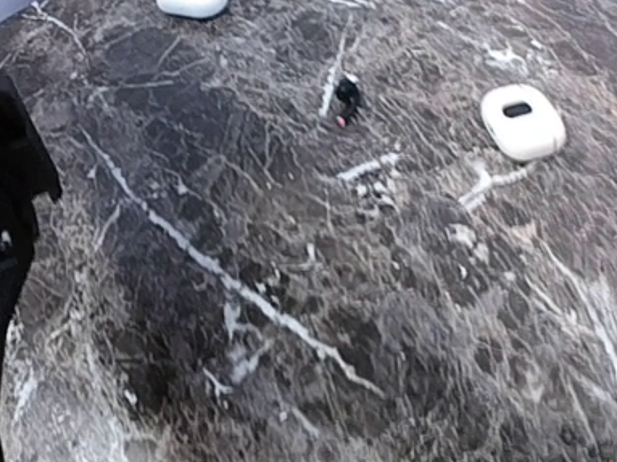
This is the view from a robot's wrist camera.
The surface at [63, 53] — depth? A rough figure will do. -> 44 cm from the camera.
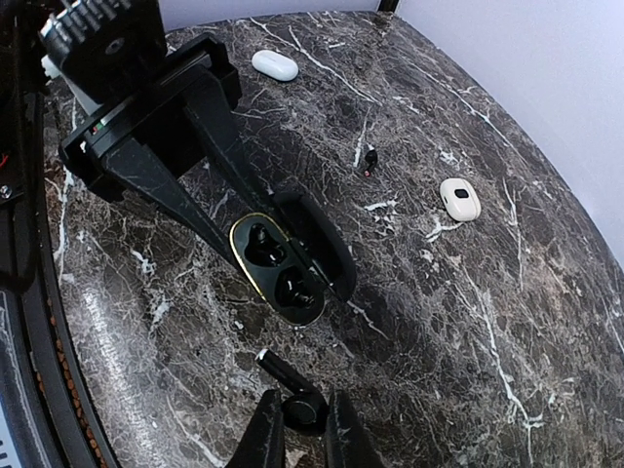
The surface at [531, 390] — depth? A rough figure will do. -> 27 cm from the camera.
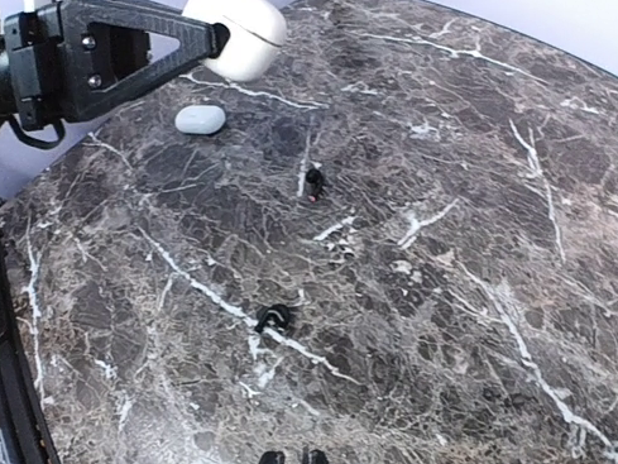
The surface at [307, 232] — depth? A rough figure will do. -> 38 cm from the camera.
